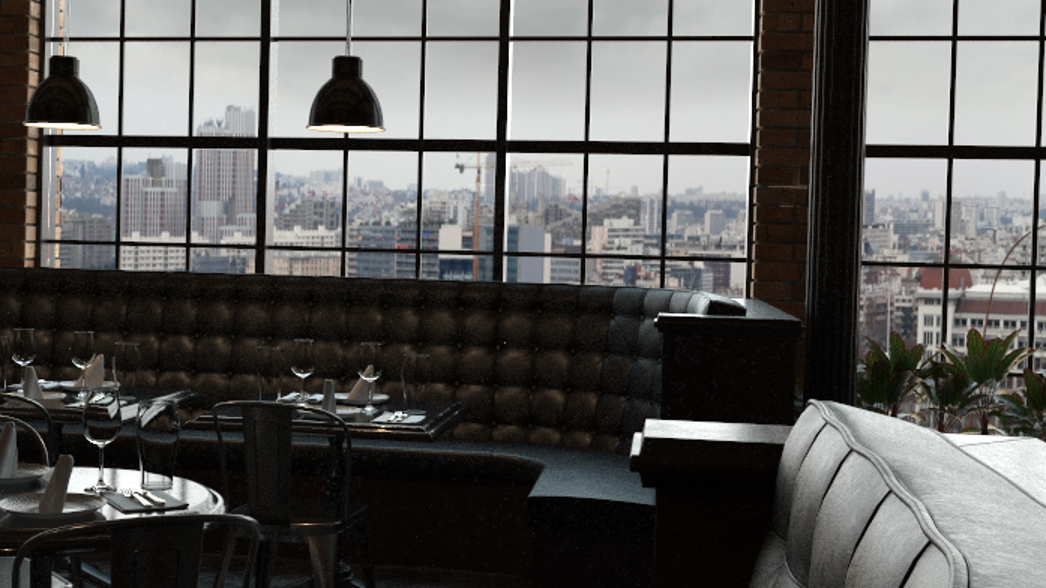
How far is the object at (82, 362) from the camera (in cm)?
504.8
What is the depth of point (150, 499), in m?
3.06
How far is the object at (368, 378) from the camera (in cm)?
485.7
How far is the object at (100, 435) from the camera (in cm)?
318.0
